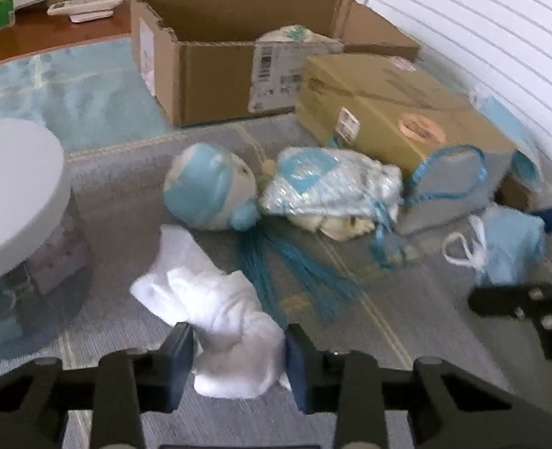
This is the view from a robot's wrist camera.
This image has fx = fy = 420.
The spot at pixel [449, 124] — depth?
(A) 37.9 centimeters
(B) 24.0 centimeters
B
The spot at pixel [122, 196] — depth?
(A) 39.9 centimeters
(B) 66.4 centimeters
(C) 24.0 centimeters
C
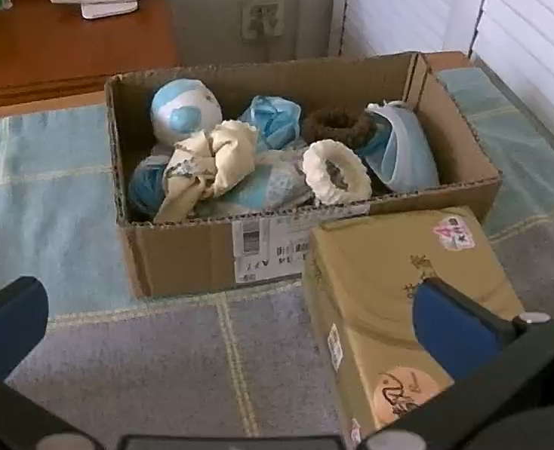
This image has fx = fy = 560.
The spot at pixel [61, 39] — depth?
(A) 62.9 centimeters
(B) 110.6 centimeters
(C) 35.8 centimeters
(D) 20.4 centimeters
A
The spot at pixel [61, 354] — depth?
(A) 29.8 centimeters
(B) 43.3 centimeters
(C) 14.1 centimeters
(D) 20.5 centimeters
A
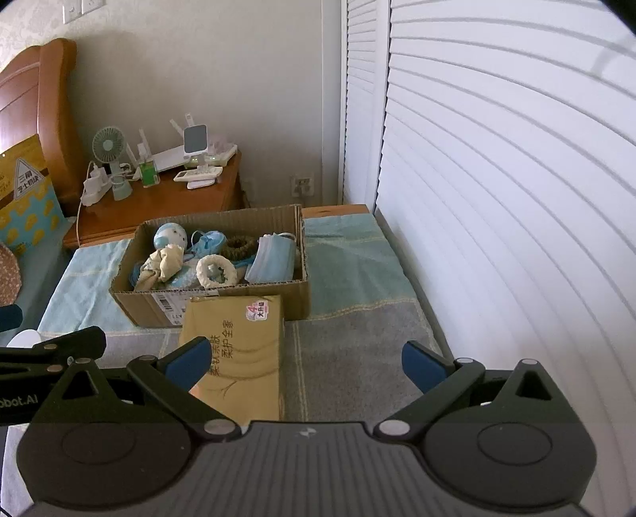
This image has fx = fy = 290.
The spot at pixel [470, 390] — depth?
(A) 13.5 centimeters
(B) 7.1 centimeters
B
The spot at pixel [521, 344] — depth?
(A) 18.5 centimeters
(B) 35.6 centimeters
A
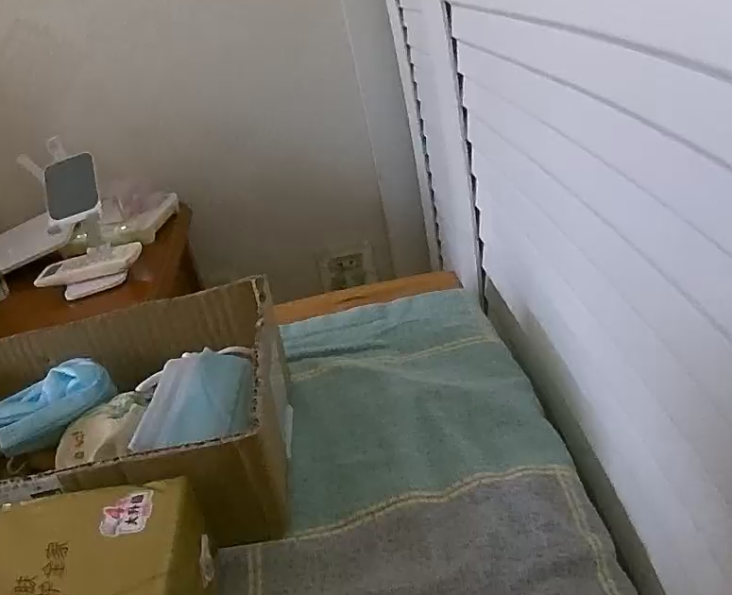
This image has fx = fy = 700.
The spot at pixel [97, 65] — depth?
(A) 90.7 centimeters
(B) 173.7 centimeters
A
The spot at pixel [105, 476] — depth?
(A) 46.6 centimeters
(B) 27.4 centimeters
B
